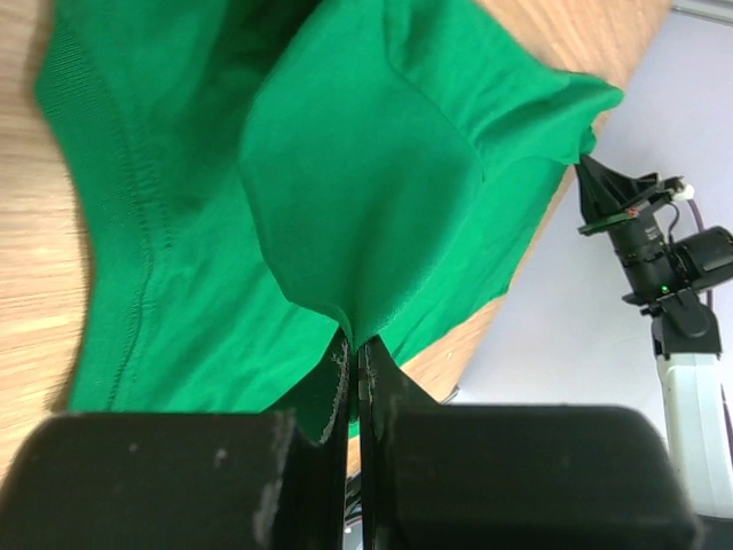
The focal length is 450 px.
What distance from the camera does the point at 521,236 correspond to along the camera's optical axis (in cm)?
61.2

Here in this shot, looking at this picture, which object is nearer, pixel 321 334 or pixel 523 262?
pixel 321 334

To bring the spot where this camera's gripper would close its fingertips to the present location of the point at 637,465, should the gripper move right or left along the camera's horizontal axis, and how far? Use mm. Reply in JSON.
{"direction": "right", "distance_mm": 22}

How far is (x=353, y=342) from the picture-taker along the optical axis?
125 millimetres

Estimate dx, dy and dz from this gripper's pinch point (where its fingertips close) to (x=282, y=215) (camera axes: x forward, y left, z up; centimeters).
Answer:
(1.5, 2.8, 4.1)

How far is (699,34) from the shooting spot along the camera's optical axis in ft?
2.028

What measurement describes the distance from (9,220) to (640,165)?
764mm

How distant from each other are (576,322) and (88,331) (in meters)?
0.739

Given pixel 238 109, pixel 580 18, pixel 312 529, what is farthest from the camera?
pixel 580 18

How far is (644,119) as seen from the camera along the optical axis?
661 millimetres

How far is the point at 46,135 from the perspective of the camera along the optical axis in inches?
4.90

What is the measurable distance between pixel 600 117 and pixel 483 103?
420 mm

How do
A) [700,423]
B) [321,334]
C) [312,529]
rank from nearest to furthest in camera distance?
[312,529] < [321,334] < [700,423]

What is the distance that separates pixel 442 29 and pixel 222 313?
0.594 feet

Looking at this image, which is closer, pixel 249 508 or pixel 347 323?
pixel 249 508

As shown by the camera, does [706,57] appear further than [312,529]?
Yes

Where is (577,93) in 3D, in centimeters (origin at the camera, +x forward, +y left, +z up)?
(42.5, -20.1, 17.6)

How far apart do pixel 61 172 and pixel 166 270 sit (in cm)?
5.5

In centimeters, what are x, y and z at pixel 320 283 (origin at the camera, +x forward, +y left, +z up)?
(15.9, 1.7, -0.2)

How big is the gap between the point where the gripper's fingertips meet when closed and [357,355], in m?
0.035

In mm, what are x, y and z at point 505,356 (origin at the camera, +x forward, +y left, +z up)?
(833, -256, -147)

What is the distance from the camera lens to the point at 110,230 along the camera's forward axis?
152mm

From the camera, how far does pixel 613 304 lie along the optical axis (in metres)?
0.713

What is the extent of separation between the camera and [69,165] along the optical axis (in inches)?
5.20

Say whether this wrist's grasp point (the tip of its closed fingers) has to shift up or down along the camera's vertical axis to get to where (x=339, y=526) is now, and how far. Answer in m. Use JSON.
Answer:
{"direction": "down", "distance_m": 0.021}

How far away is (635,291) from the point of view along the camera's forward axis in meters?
0.591

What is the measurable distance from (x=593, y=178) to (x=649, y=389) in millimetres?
376
